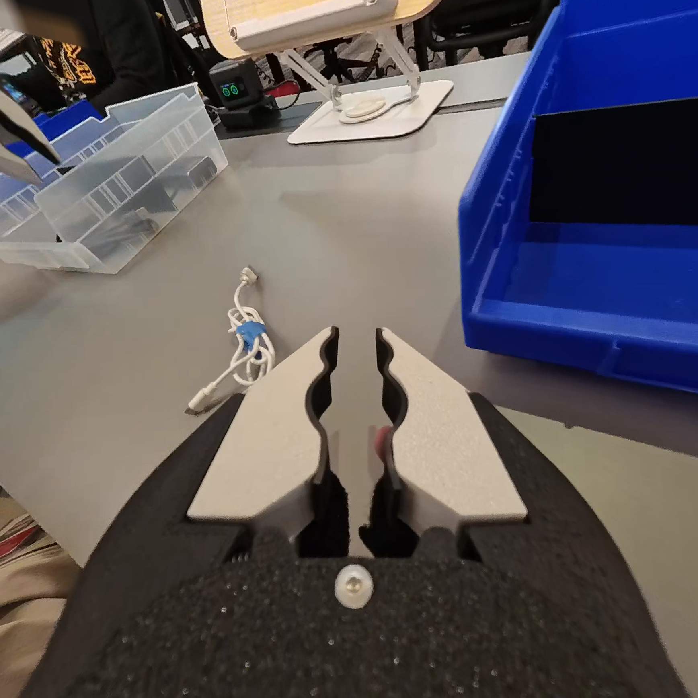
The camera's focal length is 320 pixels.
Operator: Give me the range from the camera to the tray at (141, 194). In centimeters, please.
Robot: 42.8 cm
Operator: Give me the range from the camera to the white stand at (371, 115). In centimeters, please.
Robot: 48.2 cm
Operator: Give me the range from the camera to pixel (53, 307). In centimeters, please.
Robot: 41.3 cm
